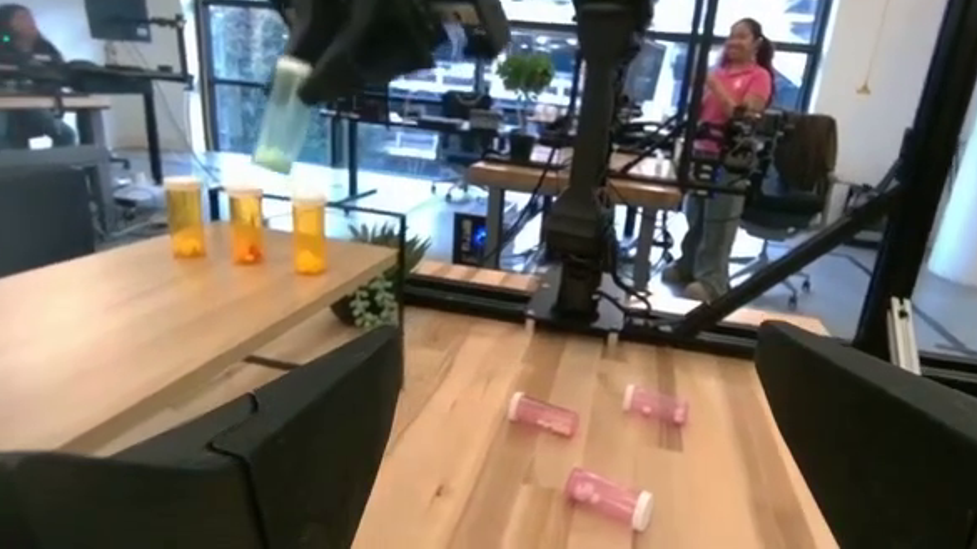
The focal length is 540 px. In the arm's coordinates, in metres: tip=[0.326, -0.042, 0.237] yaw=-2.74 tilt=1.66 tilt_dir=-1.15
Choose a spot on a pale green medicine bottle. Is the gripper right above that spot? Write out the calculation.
Pale green medicine bottle: pixel (284, 124)
Spot straight below the gripper: below the image
Offset right in the image ≈ -0.154 m
Offset up in the image ≈ 0.210 m
Image right, in the arm's axes = (cos(yaw), sin(yaw)) = (cos(-2.74), sin(-2.74)) = (-0.920, -0.391)
Image up, in the arm's axes = (-sin(yaw), cos(yaw)) = (0.391, -0.920)
Move = offset right * image right + offset up * image up = -0.154 * (-0.920, -0.391) + 0.210 * (0.391, -0.920) = (0.224, -0.133) m
Target = tip + move = (0.326, -0.042) + (0.224, -0.133) = (0.550, -0.175) m
Distance to move = sqrt(0.224^2 + (-0.133)^2) = 0.261 m
Lined up (within 0.02 m)? 0.261 >= 0.02, so no
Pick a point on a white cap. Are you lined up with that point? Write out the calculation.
White cap: pixel (645, 504)
Spot straight below the gripper: below the image
Offset right in the image ≈ 0.098 m
Offset up in the image ≈ 0.228 m
Image right, in the arm's axes = (cos(yaw), sin(yaw)) = (cos(-2.74), sin(-2.74)) = (-0.920, -0.391)
Image up, in the arm's axes = (-sin(yaw), cos(yaw)) = (0.391, -0.920)
Move = offset right * image right + offset up * image up = 0.098 * (-0.920, -0.391) + 0.228 * (0.391, -0.920) = (-0.001, -0.248) m
Target = tip + move = (0.326, -0.042) + (-0.001, -0.248) = (0.325, -0.290) m
Distance to move = sqrt((-0.001)^2 + (-0.248)^2) = 0.248 m
Lined up (within 0.02 m)? 0.248 >= 0.02, so no
